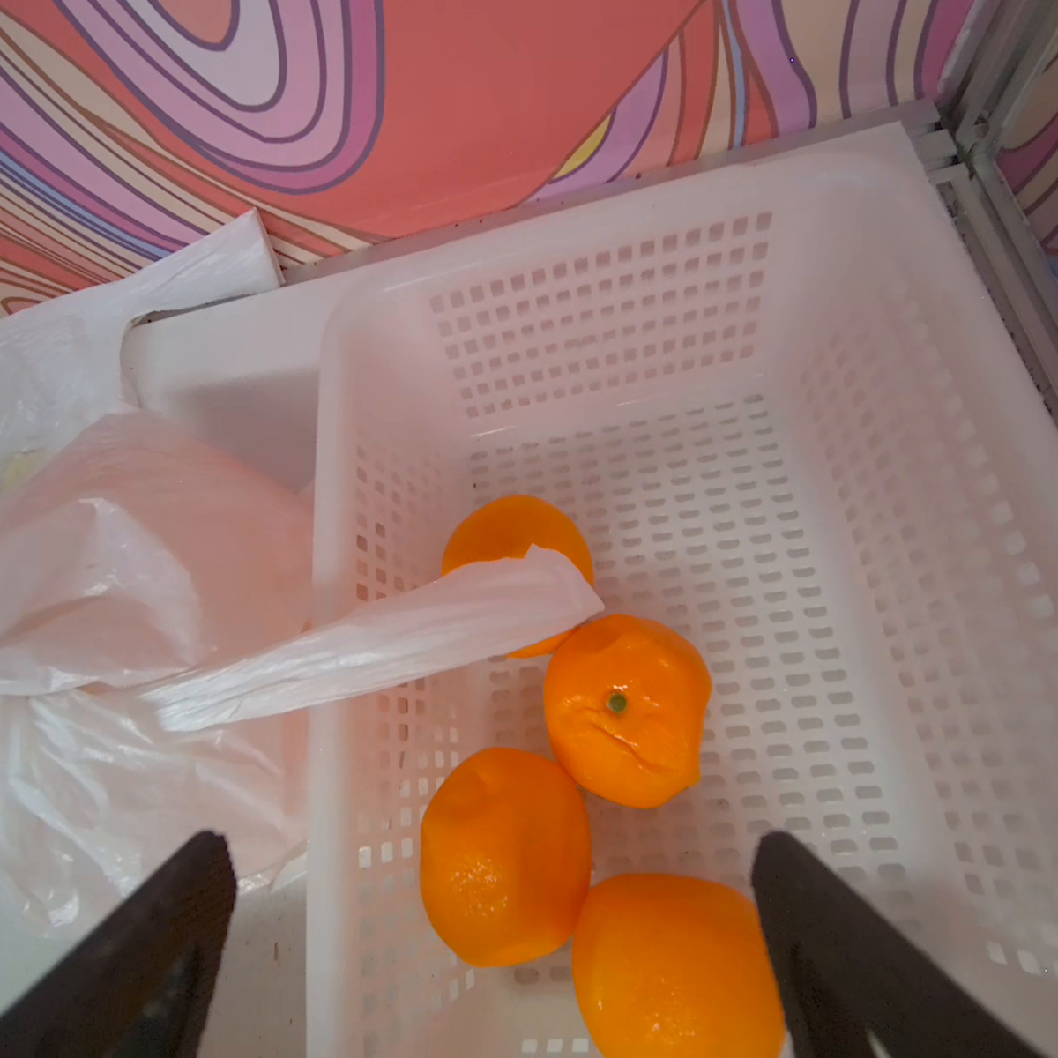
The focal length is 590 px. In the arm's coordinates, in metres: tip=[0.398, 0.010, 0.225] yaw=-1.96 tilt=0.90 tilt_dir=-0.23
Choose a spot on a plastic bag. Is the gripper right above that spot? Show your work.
Plastic bag: at (62, 747)
Spot straight below the gripper: (570, 834)
Error right in the picture ≈ -0.152 m
Error up in the picture ≈ 0.024 m
Picture right, in the arm's axes = (cos(yaw), sin(yaw)) = (cos(-1.96), sin(-1.96)) = (-0.379, -0.925)
Picture up, in the arm's axes = (-sin(yaw), cos(yaw)) = (0.925, -0.379)
Move = error right × picture right + error up × picture up = -0.152 × (-0.379, -0.925) + 0.024 × (0.925, -0.379) = (0.080, 0.132) m
Target = tip + move = (0.398, 0.010) + (0.080, 0.132) = (0.478, 0.142) m
Length of the move = √(0.080² + 0.132²) = 0.154 m
Lined up (within 0.02 m)? 0.154 ≥ 0.02, so no
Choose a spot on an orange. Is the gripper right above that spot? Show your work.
Orange: at (502, 846)
Spot straight below the gripper: (570, 834)
Error right in the picture ≈ -0.024 m
Error up in the picture ≈ -0.004 m
Picture right, in the arm's axes = (cos(yaw), sin(yaw)) = (cos(-1.96), sin(-1.96)) = (-0.379, -0.925)
Picture up, in the arm's axes = (-sin(yaw), cos(yaw)) = (0.925, -0.379)
Move = error right × picture right + error up × picture up = -0.024 × (-0.379, -0.925) + (-0.004) × (0.925, -0.379) = (0.005, 0.024) m
Target = tip + move = (0.398, 0.010) + (0.005, 0.024) = (0.403, 0.034) m
Length of the move = √(0.005² + 0.024²) = 0.025 m
Lined up (within 0.02 m)? 0.025 ≥ 0.02, so no
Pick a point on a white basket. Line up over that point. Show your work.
White basket: at (720, 358)
Spot straight below the gripper: (570, 834)
Error right in the picture ≈ 0.093 m
Error up in the picture ≈ 0.225 m
Picture right, in the arm's axes = (cos(yaw), sin(yaw)) = (cos(-1.96), sin(-1.96)) = (-0.379, -0.925)
Picture up, in the arm's axes = (-sin(yaw), cos(yaw)) = (0.925, -0.379)
Move = error right × picture right + error up × picture up = 0.093 × (-0.379, -0.925) + 0.225 × (0.925, -0.379) = (0.173, -0.171) m
Target = tip + move = (0.398, 0.010) + (0.173, -0.171) = (0.571, -0.161) m
Length of the move = √(0.173² + (-0.171)²) = 0.243 m
Lined up before moving (within 0.02 m)? 0.243 ≥ 0.02, so no
